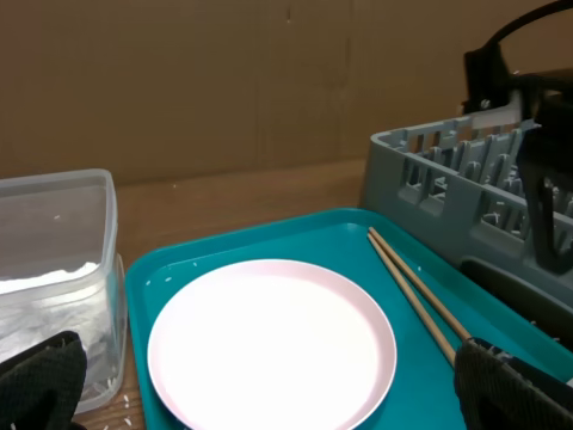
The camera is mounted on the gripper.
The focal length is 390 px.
Question: Estimate how far from the lens point (94, 65) is. Roughly is fine.
Answer: about 492mm

Question: please estimate depth for point (444, 146)
Roughly is fine.
Answer: about 545mm

Question: Tell me the distance between the camera and point (312, 362). Roughly is fine.
Answer: about 295mm

Question: distance from camera to point (265, 60)? Roughly is fine.
Answer: about 559mm

Question: How far is point (265, 60) located from point (94, 65)? Roughly is fine.
Answer: about 230mm

